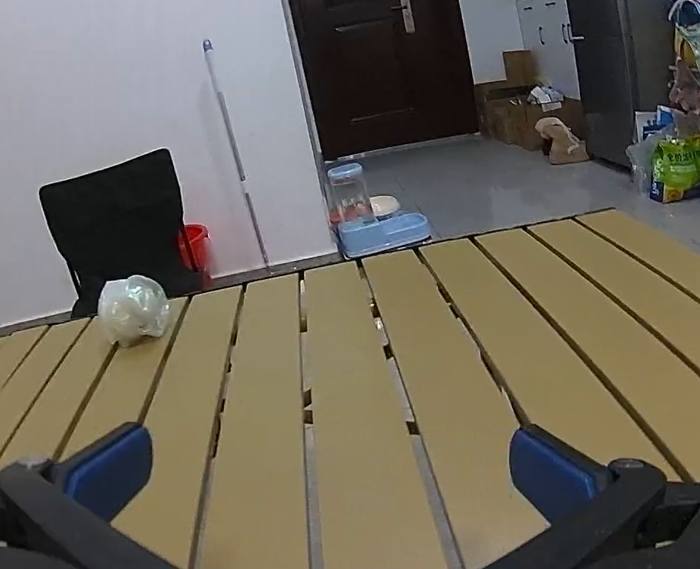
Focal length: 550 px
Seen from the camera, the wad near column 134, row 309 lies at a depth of 45 centimetres.
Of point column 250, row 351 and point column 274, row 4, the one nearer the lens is point column 250, row 351.
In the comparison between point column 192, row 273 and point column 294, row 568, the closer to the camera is point column 294, row 568.
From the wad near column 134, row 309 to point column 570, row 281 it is 37 centimetres.
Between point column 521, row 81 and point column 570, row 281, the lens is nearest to point column 570, row 281.
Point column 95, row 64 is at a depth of 152 centimetres.
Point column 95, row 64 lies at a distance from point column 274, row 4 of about 60 centimetres.
